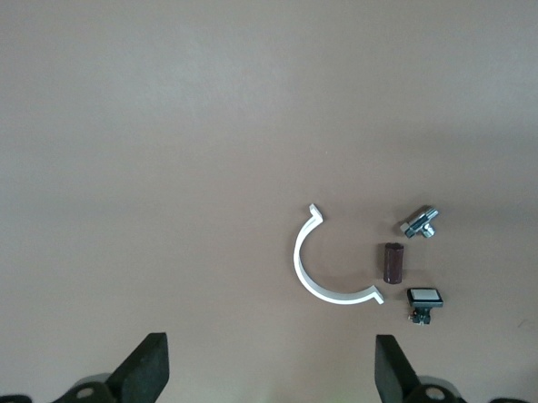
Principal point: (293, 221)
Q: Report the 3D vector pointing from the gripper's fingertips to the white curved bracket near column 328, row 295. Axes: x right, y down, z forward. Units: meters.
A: 0.068, 0.061, 0.425
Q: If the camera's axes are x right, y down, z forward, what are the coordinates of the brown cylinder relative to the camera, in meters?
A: 0.155, 0.043, 0.541
